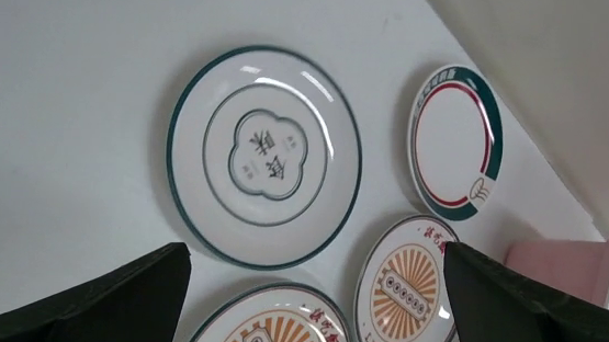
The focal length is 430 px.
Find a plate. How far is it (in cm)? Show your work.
Location: (264, 144)
Endpoints: (264, 46), (264, 269)
Span in the image = 269 - 46 = 223 px
True span ~ 18.1 cm
Depth = focal length * true span / span in the image = 430 * 18.1 / 223 = 34.9 cm
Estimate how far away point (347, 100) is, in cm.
39.3
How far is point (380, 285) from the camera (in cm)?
44.5
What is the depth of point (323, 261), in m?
0.403
